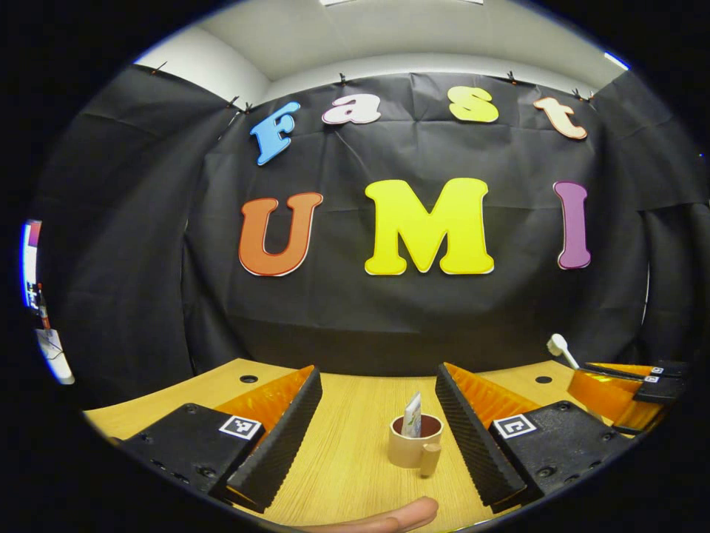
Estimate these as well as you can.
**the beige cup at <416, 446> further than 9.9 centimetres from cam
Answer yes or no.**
yes

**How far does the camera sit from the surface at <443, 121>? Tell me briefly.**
Looks like 62 centimetres.

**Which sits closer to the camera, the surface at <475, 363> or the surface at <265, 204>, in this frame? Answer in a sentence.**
It's the surface at <475, 363>.

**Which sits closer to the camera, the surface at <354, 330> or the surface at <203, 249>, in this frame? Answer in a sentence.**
The surface at <354, 330> is the nearer one.

